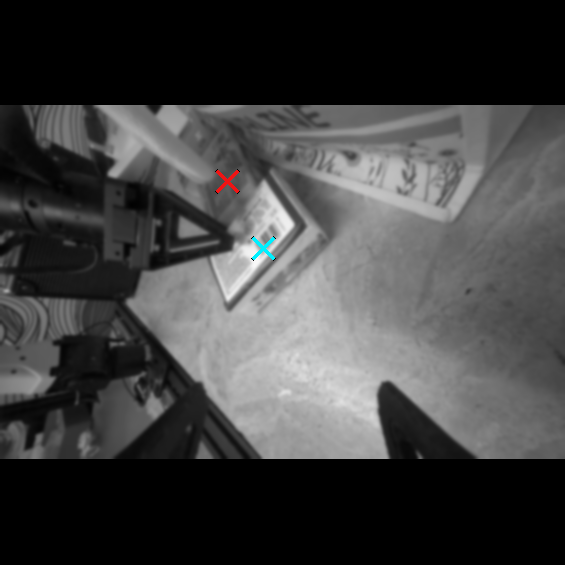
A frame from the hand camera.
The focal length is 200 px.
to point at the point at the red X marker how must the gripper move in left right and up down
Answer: Left by 8.7cm, up by 7.8cm
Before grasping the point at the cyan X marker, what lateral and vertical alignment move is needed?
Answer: Left by 2.8cm, up by 2.0cm
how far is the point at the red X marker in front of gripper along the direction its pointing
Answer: 24.1cm
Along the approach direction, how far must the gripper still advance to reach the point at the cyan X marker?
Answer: 14.4cm
